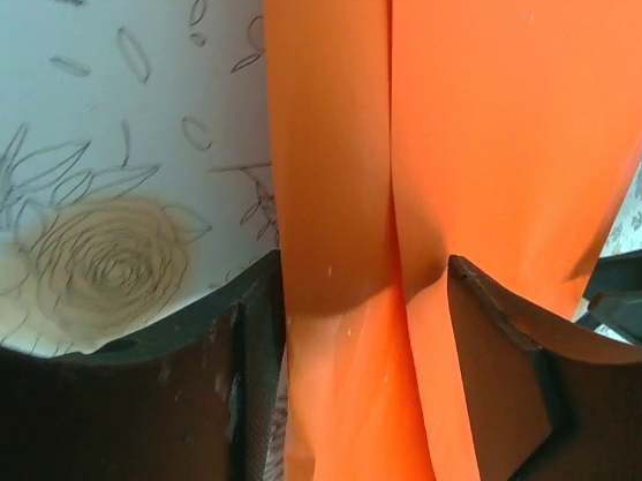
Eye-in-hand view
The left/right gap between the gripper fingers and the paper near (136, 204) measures 2.4 inches left.
